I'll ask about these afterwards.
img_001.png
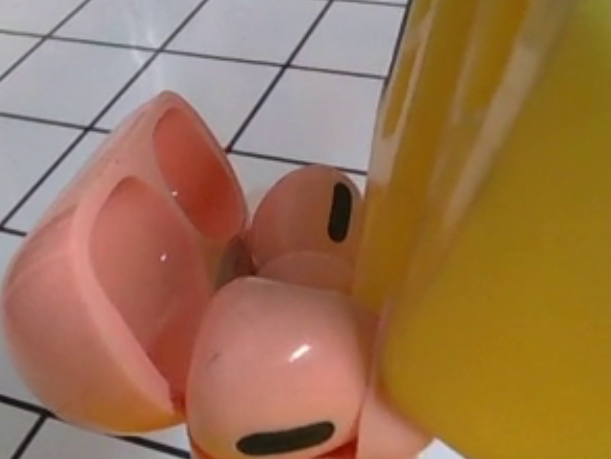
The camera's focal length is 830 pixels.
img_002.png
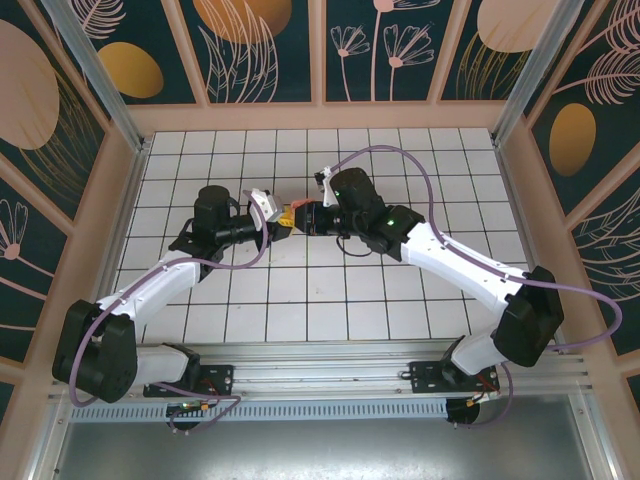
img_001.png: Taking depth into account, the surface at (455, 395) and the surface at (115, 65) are 56.7 cm apart.
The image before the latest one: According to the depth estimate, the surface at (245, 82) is 56.2 cm from the camera.
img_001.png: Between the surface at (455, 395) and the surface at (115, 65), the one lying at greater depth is the surface at (115, 65).
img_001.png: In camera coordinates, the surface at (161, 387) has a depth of 8.2 cm.
